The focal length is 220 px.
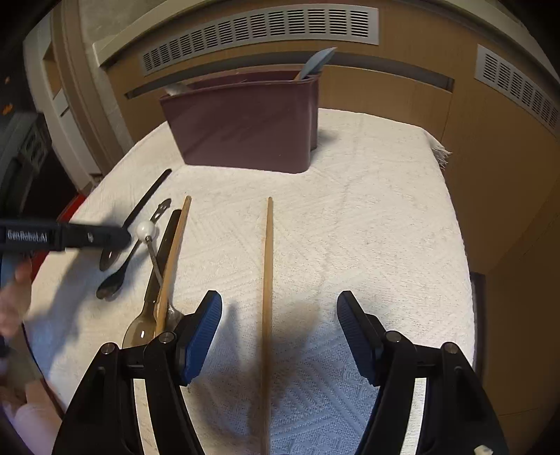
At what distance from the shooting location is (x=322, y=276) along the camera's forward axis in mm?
153

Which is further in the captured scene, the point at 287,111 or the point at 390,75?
the point at 390,75

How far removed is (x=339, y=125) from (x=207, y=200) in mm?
244

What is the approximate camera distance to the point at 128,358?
0.203ft

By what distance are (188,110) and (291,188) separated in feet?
0.491

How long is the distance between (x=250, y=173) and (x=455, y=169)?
1.443 ft

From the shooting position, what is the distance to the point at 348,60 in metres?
0.279

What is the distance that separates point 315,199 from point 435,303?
0.467 feet

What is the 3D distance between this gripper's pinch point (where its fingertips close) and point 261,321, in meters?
0.024

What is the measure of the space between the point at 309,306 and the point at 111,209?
290 millimetres

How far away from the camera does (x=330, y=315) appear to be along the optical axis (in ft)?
0.441

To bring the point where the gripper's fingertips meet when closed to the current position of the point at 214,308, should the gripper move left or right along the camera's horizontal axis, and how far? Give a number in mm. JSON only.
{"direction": "left", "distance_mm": 35}

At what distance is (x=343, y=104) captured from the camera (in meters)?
0.351

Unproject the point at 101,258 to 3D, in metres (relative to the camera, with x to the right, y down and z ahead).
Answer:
(-0.201, 0.023, 0.184)

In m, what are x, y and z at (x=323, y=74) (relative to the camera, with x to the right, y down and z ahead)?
(0.085, -0.309, 0.314)

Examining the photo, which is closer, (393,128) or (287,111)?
(287,111)

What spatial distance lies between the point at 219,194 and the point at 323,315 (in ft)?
0.531

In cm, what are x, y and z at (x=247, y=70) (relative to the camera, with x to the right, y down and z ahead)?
(-6.6, -35.7, 35.3)

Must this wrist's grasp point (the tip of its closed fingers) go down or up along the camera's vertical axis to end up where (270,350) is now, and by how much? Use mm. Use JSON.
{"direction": "down", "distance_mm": 35}

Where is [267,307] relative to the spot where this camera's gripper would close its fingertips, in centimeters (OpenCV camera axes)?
(-0.9, 1.1, 1.3)

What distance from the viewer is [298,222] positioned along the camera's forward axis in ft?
0.615

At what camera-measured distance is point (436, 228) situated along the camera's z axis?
16.8 centimetres

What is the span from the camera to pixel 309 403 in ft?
0.328

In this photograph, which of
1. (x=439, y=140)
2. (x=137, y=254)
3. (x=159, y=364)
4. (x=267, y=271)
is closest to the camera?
(x=159, y=364)

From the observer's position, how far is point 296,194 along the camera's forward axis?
210 millimetres

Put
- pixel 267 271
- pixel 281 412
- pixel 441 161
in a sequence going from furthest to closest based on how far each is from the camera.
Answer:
pixel 441 161
pixel 267 271
pixel 281 412
